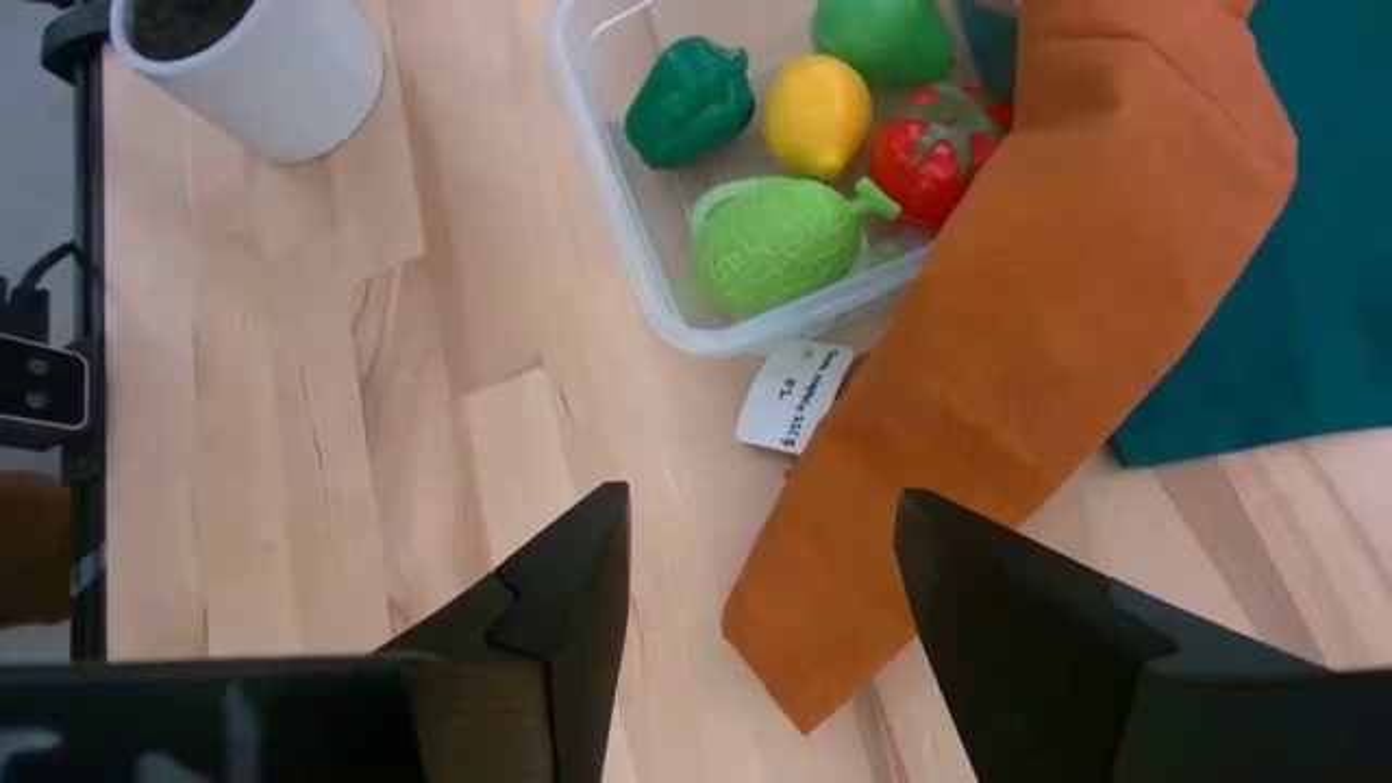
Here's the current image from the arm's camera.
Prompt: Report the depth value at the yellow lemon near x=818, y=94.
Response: Around 26.7cm.

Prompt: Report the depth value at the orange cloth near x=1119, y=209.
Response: Around 19.5cm.

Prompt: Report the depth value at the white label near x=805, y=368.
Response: Around 27.8cm.

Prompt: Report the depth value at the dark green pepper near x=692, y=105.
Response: Around 28.2cm.

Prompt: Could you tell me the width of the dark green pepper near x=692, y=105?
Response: Probably around 4.2cm.

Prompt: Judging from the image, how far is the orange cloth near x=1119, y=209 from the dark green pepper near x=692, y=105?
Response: About 16.0cm, straight-line.

